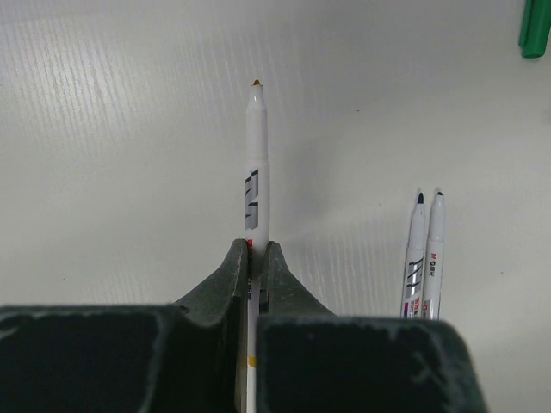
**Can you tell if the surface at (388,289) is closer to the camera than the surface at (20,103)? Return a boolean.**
false

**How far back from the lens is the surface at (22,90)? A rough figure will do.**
18 cm

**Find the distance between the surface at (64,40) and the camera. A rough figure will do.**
18 cm

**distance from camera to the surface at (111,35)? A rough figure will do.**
18 cm

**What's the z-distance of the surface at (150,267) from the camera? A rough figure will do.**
20 cm

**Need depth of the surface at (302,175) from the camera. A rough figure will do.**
20 cm

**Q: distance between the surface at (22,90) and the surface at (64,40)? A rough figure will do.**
4 cm

